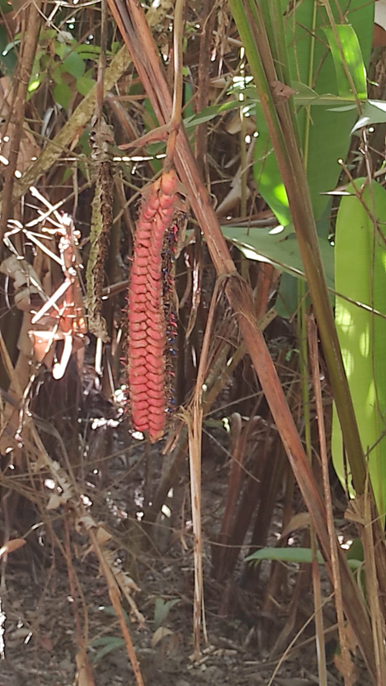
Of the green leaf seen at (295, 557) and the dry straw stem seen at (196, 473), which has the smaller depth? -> Should be the dry straw stem.
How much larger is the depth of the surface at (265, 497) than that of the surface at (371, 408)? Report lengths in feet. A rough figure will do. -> That's about 3 feet.
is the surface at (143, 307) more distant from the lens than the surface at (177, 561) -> no
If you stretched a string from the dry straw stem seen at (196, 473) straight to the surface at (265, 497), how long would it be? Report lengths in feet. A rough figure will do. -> Estimated: 3 feet.
